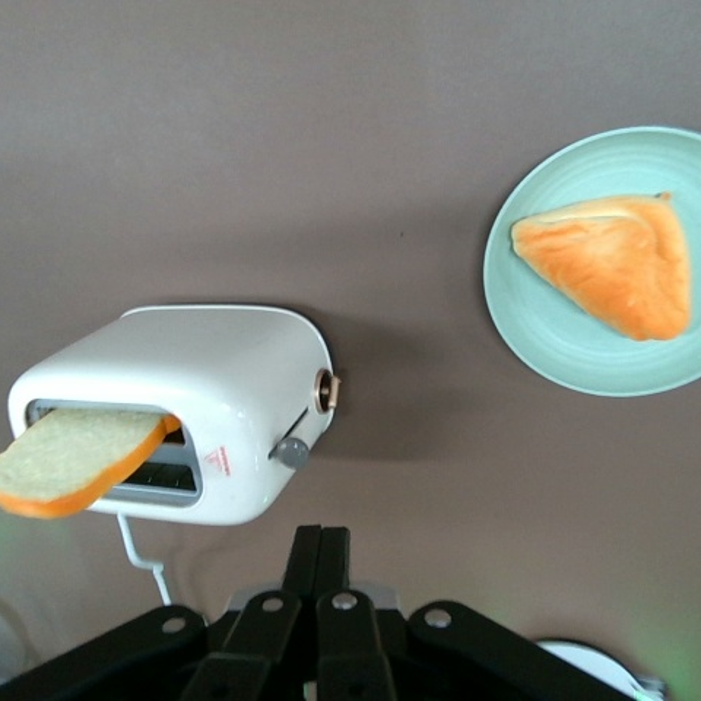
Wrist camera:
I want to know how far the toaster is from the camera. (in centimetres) 39.9
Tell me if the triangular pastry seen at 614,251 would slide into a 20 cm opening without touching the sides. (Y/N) Y
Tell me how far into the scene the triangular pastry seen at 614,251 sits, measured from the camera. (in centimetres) 38.4
